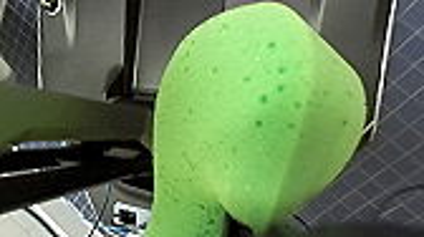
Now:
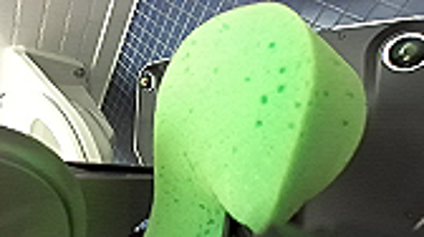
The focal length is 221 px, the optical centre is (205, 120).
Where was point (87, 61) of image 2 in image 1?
out of view
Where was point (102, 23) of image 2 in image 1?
out of view
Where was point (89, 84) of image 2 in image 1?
out of view
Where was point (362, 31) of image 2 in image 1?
out of view
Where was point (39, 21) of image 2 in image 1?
out of view
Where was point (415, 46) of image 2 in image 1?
out of view
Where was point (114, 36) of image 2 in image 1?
out of view
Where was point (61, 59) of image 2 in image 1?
out of view
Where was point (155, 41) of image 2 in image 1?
out of view
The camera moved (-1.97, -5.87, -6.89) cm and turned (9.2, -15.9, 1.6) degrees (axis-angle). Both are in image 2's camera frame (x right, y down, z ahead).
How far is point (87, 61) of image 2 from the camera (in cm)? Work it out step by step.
Match in image 1: out of view, so can't triangulate
Estimated depth ~ 104.5 cm
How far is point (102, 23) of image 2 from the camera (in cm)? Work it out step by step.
Match in image 1: out of view, so can't triangulate
Estimated depth ~ 98.9 cm
